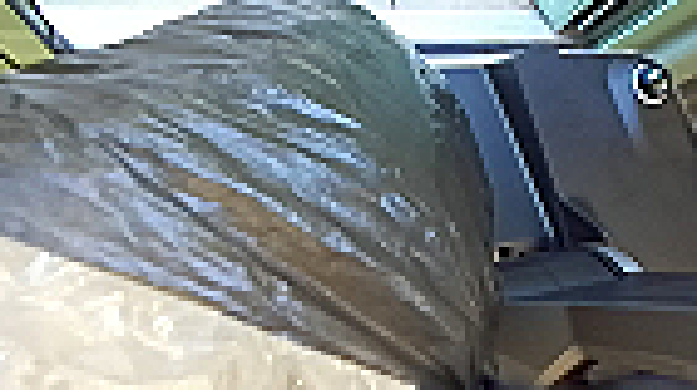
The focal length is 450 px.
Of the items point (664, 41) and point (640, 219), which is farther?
point (664, 41)

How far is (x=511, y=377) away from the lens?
11.73 inches

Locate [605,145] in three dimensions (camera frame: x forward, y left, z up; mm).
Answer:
(538, -318, 61)

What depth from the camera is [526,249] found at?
50.2 centimetres

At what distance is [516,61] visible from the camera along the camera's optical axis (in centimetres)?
55.5

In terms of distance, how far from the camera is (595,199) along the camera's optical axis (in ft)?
1.675

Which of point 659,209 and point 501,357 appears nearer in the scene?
point 501,357

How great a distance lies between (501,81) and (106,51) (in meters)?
0.500

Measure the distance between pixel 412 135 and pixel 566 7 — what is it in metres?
0.898

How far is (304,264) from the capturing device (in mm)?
140

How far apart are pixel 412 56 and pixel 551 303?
16.8 cm

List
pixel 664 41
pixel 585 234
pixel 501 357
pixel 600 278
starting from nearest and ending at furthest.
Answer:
1. pixel 501 357
2. pixel 600 278
3. pixel 585 234
4. pixel 664 41

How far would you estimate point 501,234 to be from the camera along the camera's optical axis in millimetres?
505

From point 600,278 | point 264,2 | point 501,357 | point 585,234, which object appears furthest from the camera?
point 585,234

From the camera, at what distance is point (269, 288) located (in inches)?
5.35

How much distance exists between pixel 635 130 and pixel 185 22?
1.841ft

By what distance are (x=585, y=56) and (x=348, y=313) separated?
0.583 metres

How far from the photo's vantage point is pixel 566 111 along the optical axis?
0.544 metres

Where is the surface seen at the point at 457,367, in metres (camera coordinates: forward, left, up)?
(0.144, -0.035, -0.055)

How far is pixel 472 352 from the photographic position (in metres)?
0.147

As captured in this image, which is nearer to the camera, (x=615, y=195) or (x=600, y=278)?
(x=600, y=278)

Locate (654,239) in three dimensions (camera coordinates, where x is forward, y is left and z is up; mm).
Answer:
(510, -360, -52)

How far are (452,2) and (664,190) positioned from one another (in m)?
0.585
